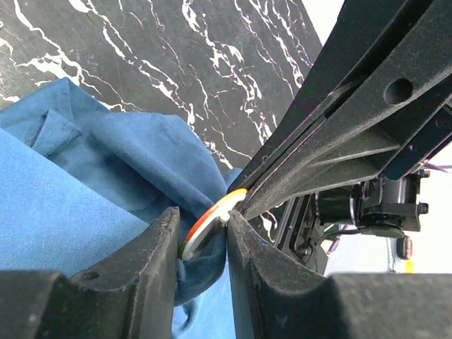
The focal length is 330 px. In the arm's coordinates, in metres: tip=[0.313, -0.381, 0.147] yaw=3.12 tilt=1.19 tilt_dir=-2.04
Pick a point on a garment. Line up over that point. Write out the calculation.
Garment: pixel (32, 186)
Where the gripper would land: (76, 215)
Offset right in the image ≈ -0.053 m
Offset up in the image ≈ 0.014 m
Image right, in the arm's axes = (cos(yaw), sin(yaw)) = (cos(3.12), sin(3.12)) = (-1.000, 0.022)
Image up, in the arm's axes = (-sin(yaw), cos(yaw)) = (-0.022, -1.000)
Move = offset right × image right + offset up × image up = -0.053 × (-1.000, 0.022) + 0.014 × (-0.022, -1.000) = (0.053, -0.015) m
Target = tip + move = (0.313, -0.381) + (0.053, -0.015) = (0.366, -0.396) m
Length of the move = √(0.053² + (-0.015)²) = 0.055 m
Lined up to begin with (within 0.02 m)? 0.055 ≥ 0.02, so no
